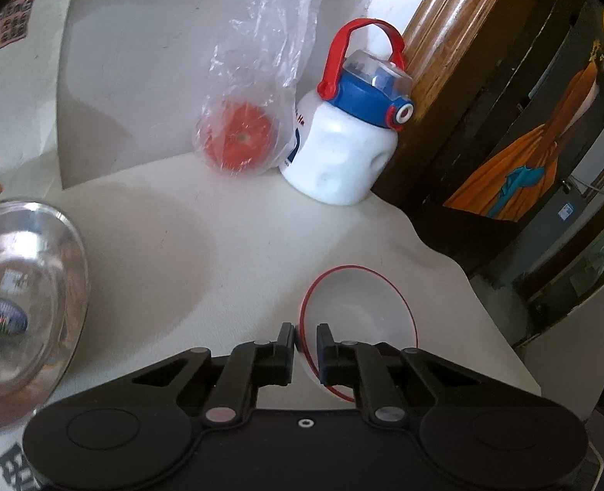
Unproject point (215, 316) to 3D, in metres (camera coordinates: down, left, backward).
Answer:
(0.048, 0.059, -0.185)

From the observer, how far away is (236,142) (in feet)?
0.82

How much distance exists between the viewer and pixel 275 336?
0.19m

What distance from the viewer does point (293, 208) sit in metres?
0.29

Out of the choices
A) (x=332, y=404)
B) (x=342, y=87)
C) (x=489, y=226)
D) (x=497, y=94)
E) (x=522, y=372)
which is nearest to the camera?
(x=332, y=404)

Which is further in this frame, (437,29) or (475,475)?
(437,29)

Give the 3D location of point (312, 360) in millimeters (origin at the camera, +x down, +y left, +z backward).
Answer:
(63, -6, -150)

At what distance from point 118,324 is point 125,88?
0.629 feet

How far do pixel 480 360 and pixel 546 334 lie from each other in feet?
4.48

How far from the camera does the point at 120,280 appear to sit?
0.564 ft

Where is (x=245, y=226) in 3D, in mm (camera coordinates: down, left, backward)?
(-16, 49, -248)

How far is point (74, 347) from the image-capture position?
0.10 m

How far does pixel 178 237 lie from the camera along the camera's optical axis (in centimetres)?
21.5

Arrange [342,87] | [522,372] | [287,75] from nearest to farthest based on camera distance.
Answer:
1. [287,75]
2. [342,87]
3. [522,372]

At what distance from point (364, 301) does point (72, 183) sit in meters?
0.27

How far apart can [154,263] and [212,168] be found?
127mm

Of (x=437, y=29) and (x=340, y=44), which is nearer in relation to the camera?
(x=340, y=44)

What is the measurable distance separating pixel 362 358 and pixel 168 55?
267mm

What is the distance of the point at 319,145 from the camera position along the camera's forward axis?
263 mm

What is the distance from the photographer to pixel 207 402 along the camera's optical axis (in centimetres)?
6.1

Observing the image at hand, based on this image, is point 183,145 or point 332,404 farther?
point 183,145

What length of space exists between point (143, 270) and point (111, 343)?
2.34 inches

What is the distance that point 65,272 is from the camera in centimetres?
13.2
